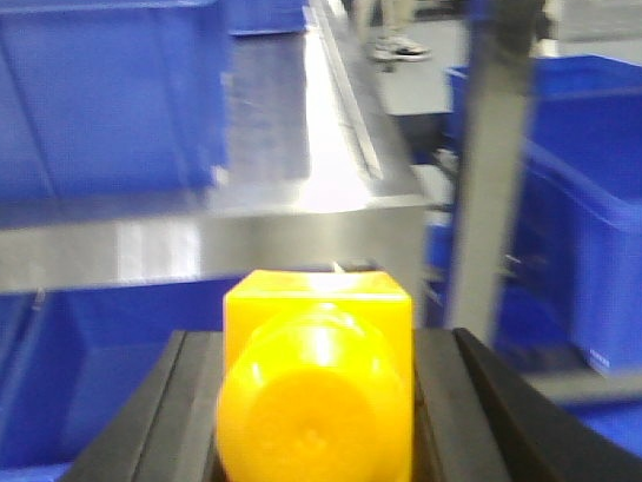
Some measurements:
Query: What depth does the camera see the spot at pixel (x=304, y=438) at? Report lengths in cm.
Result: 8.2 cm
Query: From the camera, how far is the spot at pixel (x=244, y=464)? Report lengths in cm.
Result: 8.3 cm
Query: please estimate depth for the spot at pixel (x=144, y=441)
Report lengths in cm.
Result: 8.5 cm
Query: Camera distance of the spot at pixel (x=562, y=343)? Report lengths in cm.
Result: 58.5 cm
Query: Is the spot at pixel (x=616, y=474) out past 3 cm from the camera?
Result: yes
